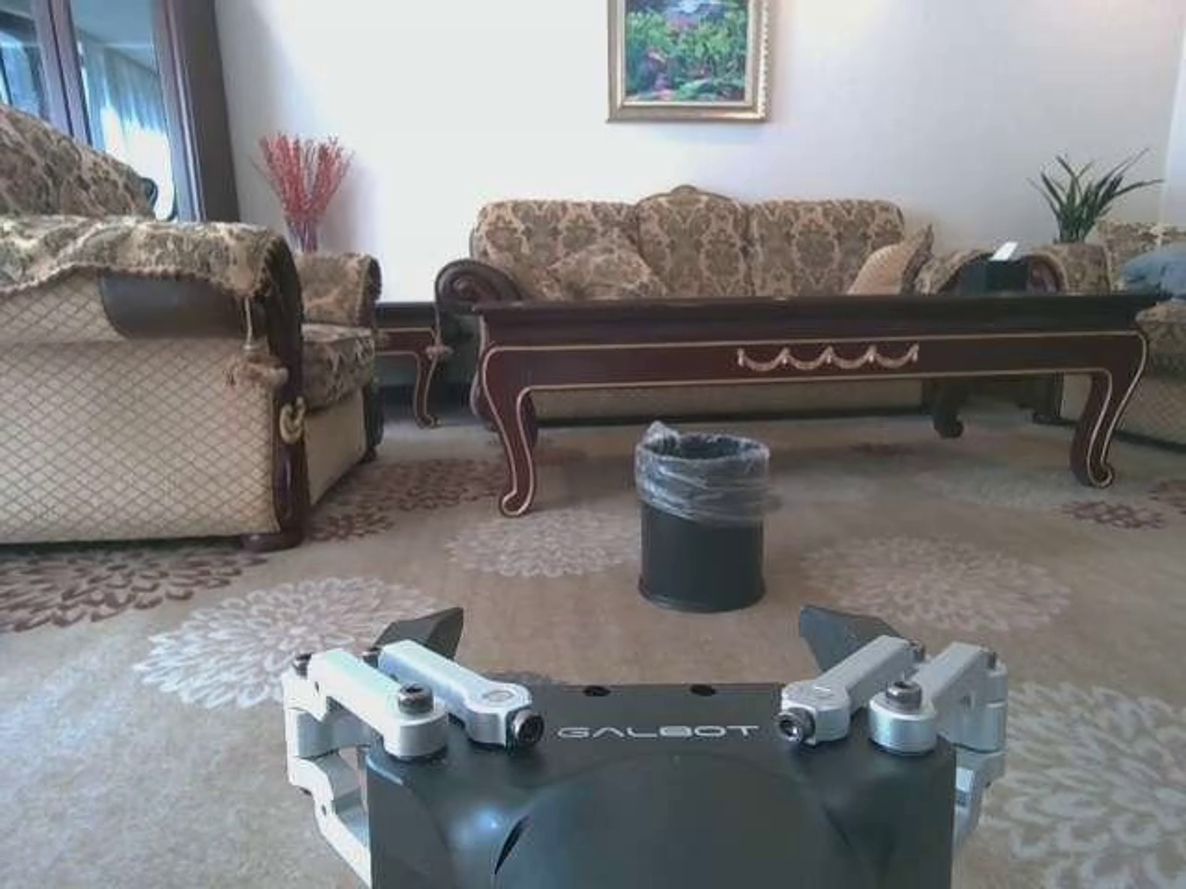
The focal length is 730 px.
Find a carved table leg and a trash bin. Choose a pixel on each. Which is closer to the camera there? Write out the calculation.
Carved table leg: pixel (957, 399), depth ≈ 253.5 cm
Trash bin: pixel (701, 486), depth ≈ 117.1 cm
Comparison: 117.1 < 253.5
Closer to the camera: trash bin
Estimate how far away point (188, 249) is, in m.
1.27
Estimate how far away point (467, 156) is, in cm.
354.3
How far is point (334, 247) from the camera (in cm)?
357.0
